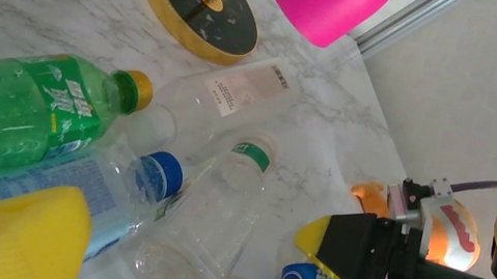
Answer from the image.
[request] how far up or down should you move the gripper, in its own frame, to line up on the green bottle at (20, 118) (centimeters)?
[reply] 4 centimeters down
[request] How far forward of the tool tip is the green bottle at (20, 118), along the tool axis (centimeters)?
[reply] 9 centimeters
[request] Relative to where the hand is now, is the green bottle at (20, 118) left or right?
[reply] left
